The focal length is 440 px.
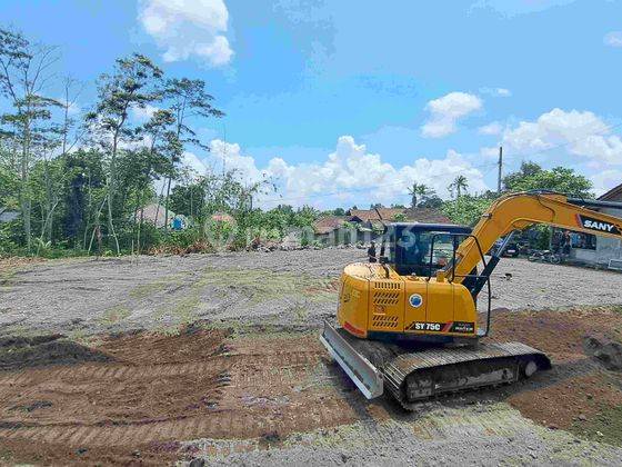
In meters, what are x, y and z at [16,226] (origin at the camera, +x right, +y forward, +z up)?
(-18.60, 27.56, 0.45)

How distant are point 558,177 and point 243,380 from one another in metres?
25.5

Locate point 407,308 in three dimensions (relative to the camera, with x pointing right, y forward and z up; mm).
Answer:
(1306, 5956, -1021)

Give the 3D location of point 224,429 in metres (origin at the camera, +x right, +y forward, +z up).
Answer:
(-1.01, 5.15, -2.31)

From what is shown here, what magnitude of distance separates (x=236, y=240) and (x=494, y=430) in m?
23.9

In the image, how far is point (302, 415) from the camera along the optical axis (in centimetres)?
555

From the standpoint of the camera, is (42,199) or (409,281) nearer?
(409,281)

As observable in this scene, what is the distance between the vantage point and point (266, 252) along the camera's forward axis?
25.0 m

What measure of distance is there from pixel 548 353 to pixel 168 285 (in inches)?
451

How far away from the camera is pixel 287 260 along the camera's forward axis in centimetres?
2156

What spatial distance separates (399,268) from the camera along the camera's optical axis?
6800mm

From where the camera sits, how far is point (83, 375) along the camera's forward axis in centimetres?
696

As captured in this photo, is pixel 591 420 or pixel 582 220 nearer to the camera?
pixel 591 420

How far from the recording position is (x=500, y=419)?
17.7 feet

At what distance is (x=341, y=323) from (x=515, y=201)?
10.4ft

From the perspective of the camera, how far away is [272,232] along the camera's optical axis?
3062 centimetres

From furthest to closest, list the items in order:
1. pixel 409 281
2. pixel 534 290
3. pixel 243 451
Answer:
pixel 534 290, pixel 409 281, pixel 243 451

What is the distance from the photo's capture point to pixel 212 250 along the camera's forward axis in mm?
25813

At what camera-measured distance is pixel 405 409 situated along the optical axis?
5561mm

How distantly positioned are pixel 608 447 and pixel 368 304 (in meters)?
3.07

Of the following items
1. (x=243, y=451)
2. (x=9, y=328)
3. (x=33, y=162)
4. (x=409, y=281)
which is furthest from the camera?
(x=33, y=162)

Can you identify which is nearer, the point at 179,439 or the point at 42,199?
the point at 179,439

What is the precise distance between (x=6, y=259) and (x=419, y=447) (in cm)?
2338
